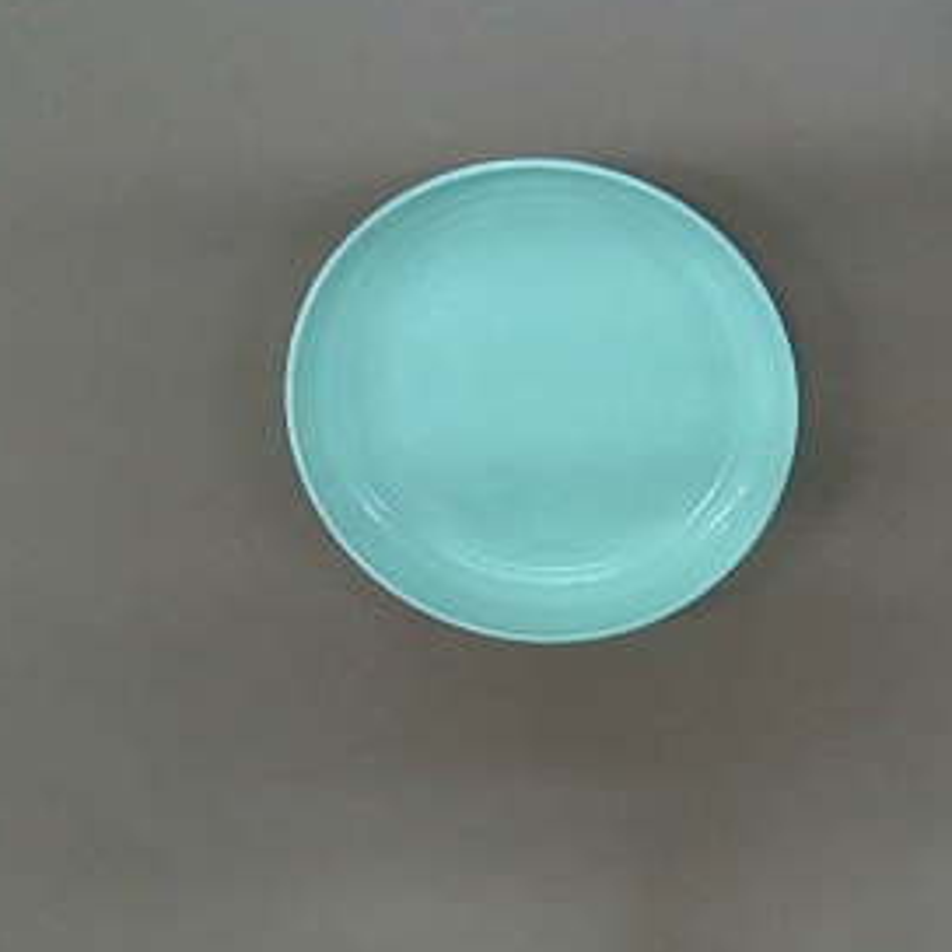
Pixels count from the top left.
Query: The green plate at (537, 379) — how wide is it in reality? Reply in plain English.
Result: Width-wise, the green plate at (537, 379) comes in at 19.7 cm.
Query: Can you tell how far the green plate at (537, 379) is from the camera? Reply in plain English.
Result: The camera is separated from the green plate at (537, 379) by 54.2 cm.
